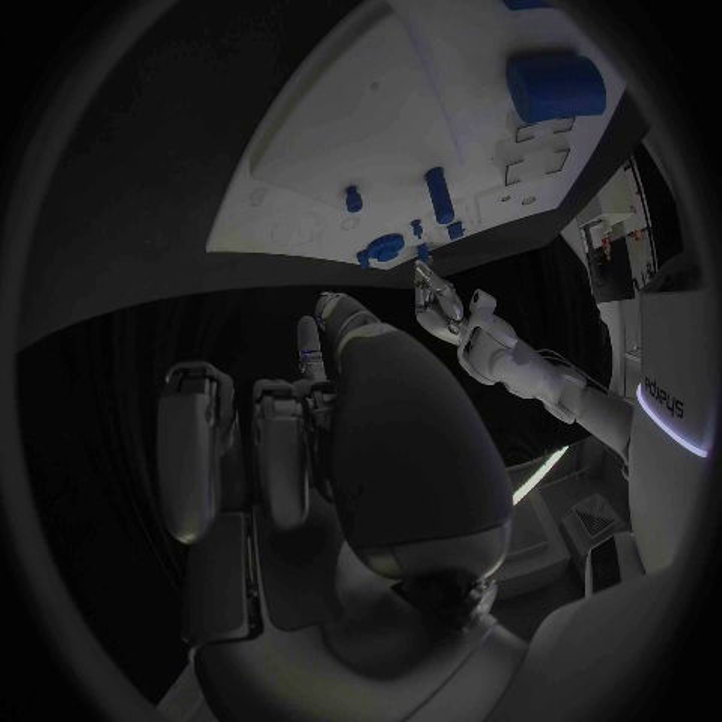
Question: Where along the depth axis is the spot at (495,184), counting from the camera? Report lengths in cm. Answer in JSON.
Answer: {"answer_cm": 17.3}

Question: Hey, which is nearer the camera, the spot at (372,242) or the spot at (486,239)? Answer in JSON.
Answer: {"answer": "spot at (372,242)"}

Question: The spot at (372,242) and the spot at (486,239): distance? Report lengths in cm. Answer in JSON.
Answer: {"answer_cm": 30.3}

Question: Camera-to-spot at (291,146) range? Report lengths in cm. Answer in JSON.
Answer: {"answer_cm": 8.8}

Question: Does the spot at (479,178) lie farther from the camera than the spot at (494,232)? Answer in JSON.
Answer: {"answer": false}

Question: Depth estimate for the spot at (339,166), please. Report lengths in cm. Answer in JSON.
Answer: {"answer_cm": 11.5}

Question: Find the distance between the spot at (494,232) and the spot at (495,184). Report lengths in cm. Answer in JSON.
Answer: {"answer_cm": 21.3}

